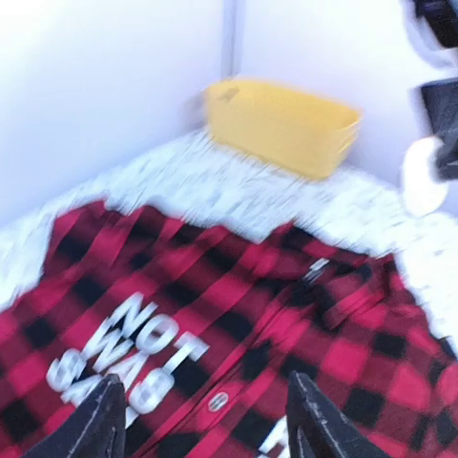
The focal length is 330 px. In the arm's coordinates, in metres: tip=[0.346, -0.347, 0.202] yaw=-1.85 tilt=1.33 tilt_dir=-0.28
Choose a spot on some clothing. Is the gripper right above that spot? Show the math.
Clothing: at (218, 316)
Where the gripper would land: below the picture
Gap right in the picture ≈ 0.018 m
Gap up in the picture ≈ 0.159 m
Picture right, in the arm's axes = (cos(yaw), sin(yaw)) = (cos(-1.85), sin(-1.85)) = (-0.276, -0.961)
Picture up, in the arm's axes = (-sin(yaw), cos(yaw)) = (0.961, -0.276)
Move = gap right × picture right + gap up × picture up = 0.018 × (-0.276, -0.961) + 0.159 × (0.961, -0.276) = (0.148, -0.061) m
Goal = tip + move = (0.346, -0.347) + (0.148, -0.061) = (0.494, -0.408) m
Distance to move = √(0.148² + (-0.061)²) = 0.160 m
Lined up (within 0.02 m)? 0.160 ≥ 0.02, so no
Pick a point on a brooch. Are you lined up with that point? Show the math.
Brooch: at (317, 269)
Where the gripper would land: below the picture
Gap right in the picture ≈ 0.146 m
Gap up in the picture ≈ 0.231 m
Picture right, in the arm's axes = (cos(yaw), sin(yaw)) = (cos(-1.85), sin(-1.85)) = (-0.276, -0.961)
Picture up, in the arm's axes = (-sin(yaw), cos(yaw)) = (0.961, -0.276)
Move = gap right × picture right + gap up × picture up = 0.146 × (-0.276, -0.961) + 0.231 × (0.961, -0.276) = (0.182, -0.204) m
Goal = tip + move = (0.346, -0.347) + (0.182, -0.204) = (0.528, -0.551) m
Distance to move = √(0.182² + (-0.204)²) = 0.273 m
Lined up (within 0.02 m)? 0.273 ≥ 0.02, so no
